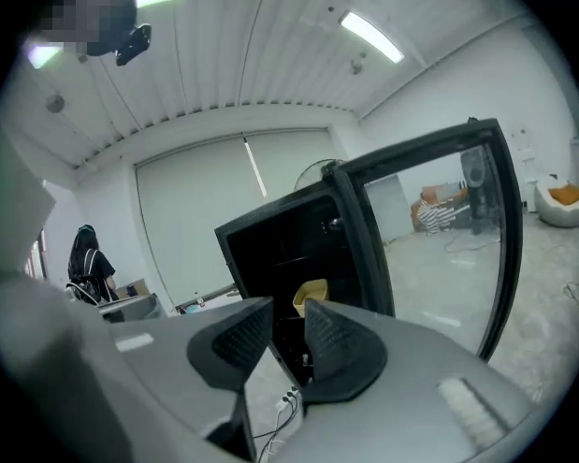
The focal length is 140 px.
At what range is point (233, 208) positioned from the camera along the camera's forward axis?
1861 mm

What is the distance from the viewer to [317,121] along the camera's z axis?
225.3 centimetres

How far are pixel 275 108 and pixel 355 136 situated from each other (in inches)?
71.61

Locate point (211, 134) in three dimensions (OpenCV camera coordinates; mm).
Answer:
(-1149, -1431, 1684)

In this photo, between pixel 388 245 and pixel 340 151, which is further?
pixel 340 151

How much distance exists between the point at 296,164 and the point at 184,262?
2.25m

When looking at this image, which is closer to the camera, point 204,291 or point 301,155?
point 204,291

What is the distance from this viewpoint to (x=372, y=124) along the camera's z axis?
246.4cm

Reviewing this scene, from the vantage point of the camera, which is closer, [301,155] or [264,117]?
[264,117]

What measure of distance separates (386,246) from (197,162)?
91.28 inches

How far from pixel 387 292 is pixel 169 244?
2.15 metres

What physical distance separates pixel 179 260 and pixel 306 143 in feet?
9.10

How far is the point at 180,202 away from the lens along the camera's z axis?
62.57 inches

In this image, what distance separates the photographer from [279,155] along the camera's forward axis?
215.2 cm

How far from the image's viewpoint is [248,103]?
166.9cm

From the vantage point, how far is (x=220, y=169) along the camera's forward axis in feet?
5.94

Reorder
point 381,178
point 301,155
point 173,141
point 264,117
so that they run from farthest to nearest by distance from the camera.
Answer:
point 301,155 → point 264,117 → point 173,141 → point 381,178

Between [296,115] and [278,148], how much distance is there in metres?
0.69

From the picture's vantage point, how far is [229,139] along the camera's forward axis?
186.5 cm

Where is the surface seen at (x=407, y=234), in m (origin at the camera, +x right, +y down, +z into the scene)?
(0.211, 0.006, 0.210)

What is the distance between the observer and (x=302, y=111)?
6.773 feet

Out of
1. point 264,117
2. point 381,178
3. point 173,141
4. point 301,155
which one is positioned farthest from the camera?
point 301,155

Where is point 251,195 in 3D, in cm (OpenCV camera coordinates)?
(-55.3, -52.5, 196.3)
